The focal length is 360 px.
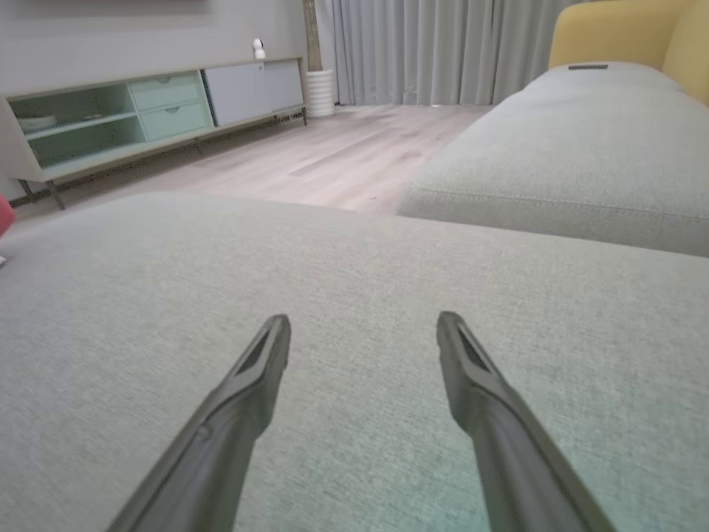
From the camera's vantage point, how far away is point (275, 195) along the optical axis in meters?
1.628

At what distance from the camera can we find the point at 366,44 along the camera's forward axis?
371.4 cm

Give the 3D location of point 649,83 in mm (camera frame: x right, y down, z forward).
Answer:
(931, -576, 1147)

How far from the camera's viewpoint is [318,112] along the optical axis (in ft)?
11.168

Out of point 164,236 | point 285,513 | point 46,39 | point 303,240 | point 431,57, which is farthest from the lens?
point 431,57

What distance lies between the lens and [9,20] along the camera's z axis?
1676 mm

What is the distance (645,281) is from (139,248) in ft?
1.242

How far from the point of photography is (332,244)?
29.3cm

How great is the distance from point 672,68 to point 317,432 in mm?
2435

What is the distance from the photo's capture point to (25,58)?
5.779ft

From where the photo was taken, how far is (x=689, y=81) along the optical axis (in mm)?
1325

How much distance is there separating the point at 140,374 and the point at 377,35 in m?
4.139

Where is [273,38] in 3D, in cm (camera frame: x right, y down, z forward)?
(-66.8, -187.5, 313.5)

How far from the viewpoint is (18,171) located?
168.0cm

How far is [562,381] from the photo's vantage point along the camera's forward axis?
0.488 feet

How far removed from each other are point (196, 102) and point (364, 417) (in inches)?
98.51

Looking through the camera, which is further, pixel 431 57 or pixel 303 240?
pixel 431 57

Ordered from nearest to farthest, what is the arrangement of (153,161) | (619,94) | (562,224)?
(562,224) → (619,94) → (153,161)

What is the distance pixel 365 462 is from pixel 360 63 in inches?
167.78

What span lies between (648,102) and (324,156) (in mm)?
1622

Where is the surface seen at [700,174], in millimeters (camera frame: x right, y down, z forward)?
(427, -113, 438)

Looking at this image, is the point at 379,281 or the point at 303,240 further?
the point at 303,240

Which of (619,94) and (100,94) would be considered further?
(100,94)
